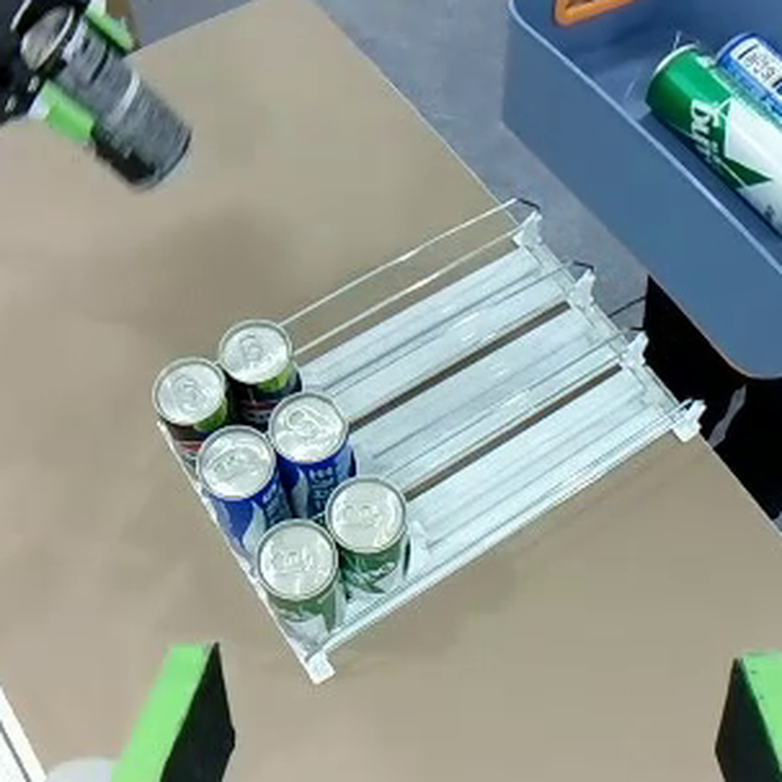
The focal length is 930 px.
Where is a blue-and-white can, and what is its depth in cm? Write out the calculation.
Pixel: (236, 460)
Endpoints: (213, 503), (276, 474)
Size in the image = √((276 - 213)² + (503 - 474)²) = 69 px
Physical size ≈ 4.6 cm
Distance = focal length × physical size / size in the image = 930 × 4.6 / 69 = 62.0 cm
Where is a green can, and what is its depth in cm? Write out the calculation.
Pixel: (367, 520)
Endpoints: (335, 539), (407, 533)
Size in the image = √((407 - 335)² + (539 - 533)²) = 72 px
Physical size ≈ 4.5 cm
Distance = focal length × physical size / size in the image = 930 × 4.5 / 72 = 58.1 cm
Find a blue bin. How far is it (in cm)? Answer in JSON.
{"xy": [767, 298], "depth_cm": 49.6}
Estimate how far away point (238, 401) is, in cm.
66.8
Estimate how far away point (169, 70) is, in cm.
91.7
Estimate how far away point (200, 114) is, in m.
0.892
